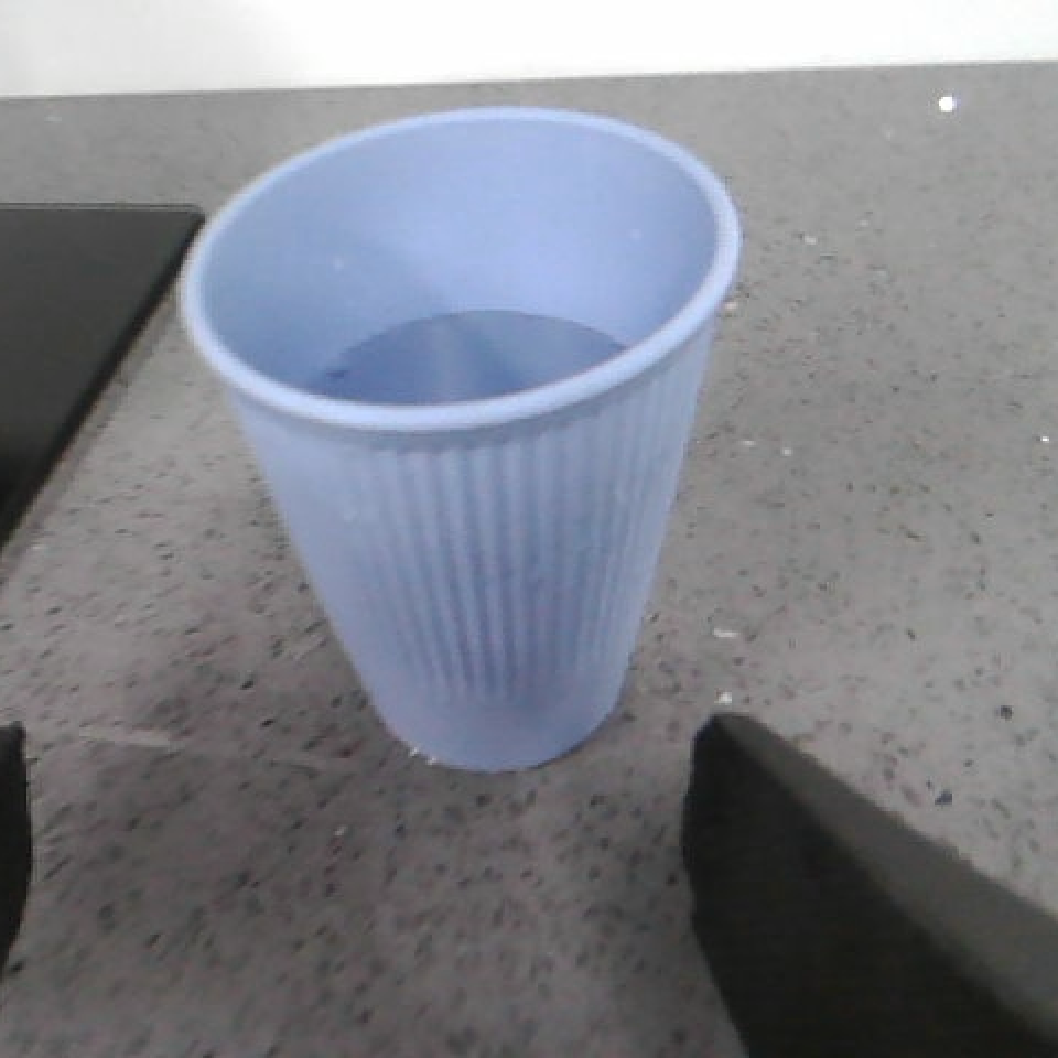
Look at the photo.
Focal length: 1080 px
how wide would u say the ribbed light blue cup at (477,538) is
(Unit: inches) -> 2.9 in
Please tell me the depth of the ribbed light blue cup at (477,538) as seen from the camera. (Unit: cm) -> 15.3 cm
